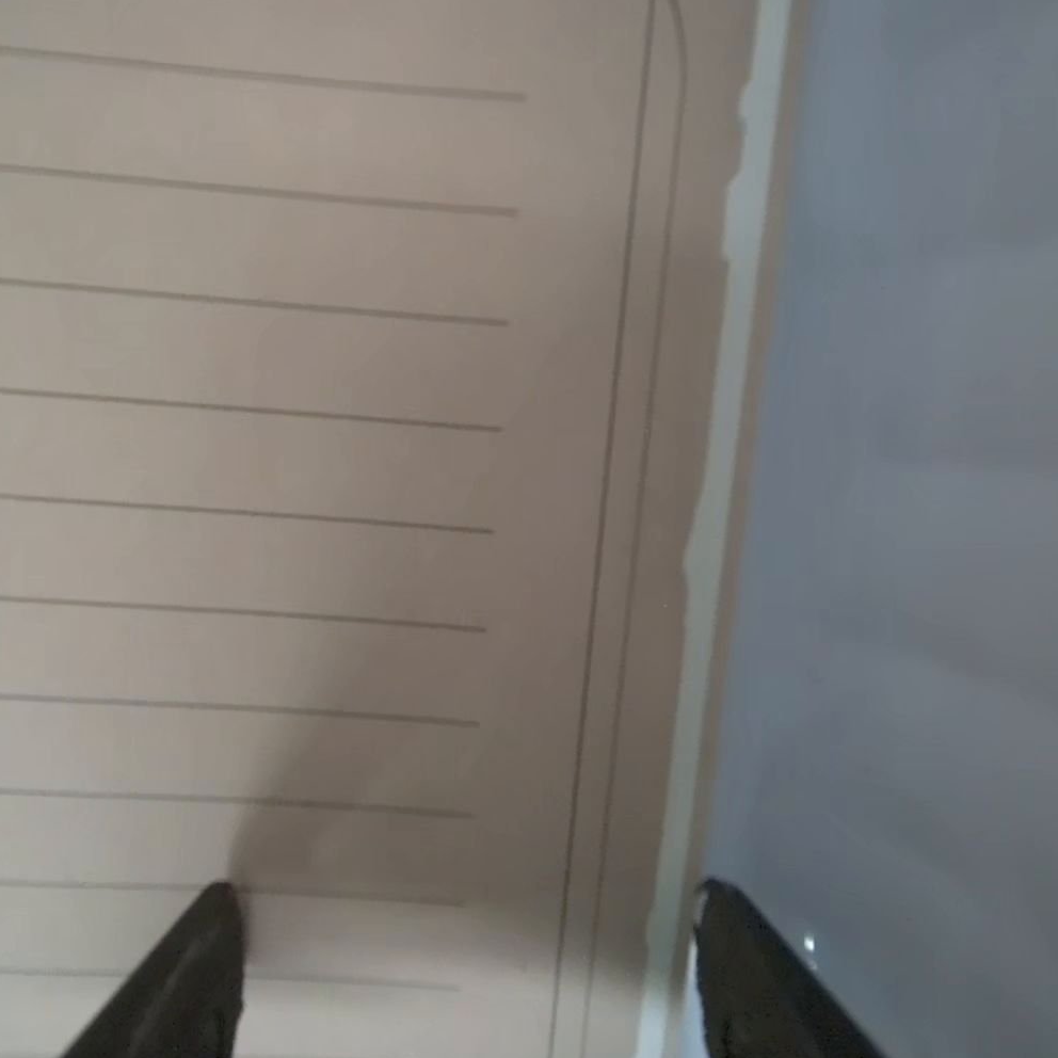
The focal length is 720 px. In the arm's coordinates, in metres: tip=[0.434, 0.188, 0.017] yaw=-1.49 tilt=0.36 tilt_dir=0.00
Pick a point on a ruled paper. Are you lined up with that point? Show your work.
Ruled paper: at (51, 291)
Spot straight below the gripper: (470, 912)
Offset right in the image ~ -0.049 m
Offset up in the image ~ 0.073 m
Image right, in the arm's axes = (cos(yaw), sin(yaw)) = (cos(-1.49), sin(-1.49)) = (0.081, -0.997)
Image up, in the arm's axes = (-sin(yaw), cos(yaw)) = (0.997, 0.081)
Move = offset right * image right + offset up * image up = -0.049 * (0.081, -0.997) + 0.073 * (0.997, 0.081) = (0.069, 0.055) m
New position = tip + move = (0.434, 0.188) + (0.069, 0.055) = (0.503, 0.243) m
Length of the move = sqrt(0.069**2 + 0.055**2) = 0.088 m
Lined up (within 0.02 m)? 0.088 >= 0.02, so no
